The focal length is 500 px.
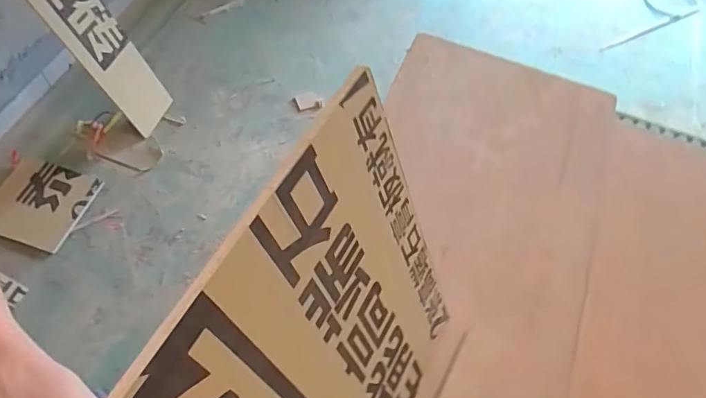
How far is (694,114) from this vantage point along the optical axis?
6.051ft

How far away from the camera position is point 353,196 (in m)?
0.437

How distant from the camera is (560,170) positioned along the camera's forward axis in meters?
0.860

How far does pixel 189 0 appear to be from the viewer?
1951 mm

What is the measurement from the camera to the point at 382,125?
45.3 cm

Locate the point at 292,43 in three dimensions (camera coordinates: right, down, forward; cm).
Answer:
(-23.2, -58.9, 188.3)

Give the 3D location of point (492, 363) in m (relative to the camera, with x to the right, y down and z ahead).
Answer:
(0.187, 0.222, 0.685)

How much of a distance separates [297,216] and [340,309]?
124mm

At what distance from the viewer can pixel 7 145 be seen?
1.508m

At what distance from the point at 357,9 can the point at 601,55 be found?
98.1cm

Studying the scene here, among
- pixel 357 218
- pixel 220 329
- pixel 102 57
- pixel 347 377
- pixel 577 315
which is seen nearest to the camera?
pixel 220 329

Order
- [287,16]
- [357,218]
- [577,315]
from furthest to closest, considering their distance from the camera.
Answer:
[287,16] → [577,315] → [357,218]

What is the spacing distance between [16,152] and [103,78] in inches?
14.65

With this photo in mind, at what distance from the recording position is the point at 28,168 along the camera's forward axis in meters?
1.494

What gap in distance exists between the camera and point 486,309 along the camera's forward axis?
72.3 cm

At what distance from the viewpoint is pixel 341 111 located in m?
0.398

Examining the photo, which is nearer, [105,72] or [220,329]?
[220,329]

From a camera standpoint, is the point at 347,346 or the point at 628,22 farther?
the point at 628,22

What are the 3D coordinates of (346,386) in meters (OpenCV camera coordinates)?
(-0.007, 0.186, 0.496)

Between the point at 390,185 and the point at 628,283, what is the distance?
47.9cm

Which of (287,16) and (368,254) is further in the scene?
(287,16)

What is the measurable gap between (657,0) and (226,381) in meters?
2.538

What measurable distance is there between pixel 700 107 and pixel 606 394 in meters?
1.607
